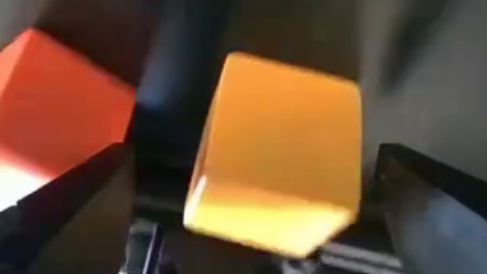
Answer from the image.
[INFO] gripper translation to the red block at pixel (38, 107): left by 4.7 cm, up by 1.3 cm, forward by 0.0 cm
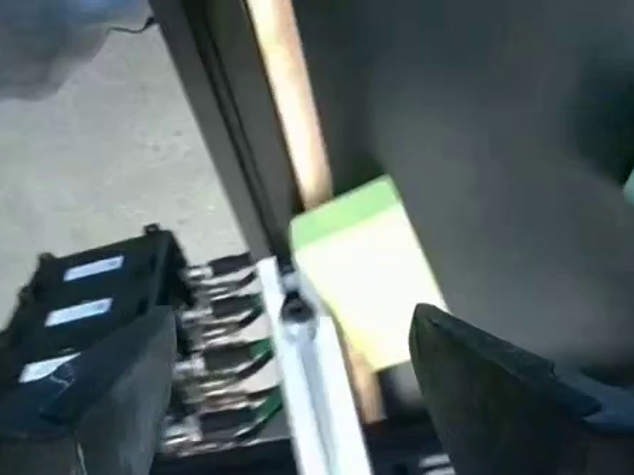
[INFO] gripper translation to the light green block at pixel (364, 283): right by 1.7 cm, up by 0.4 cm, forward by 1.9 cm
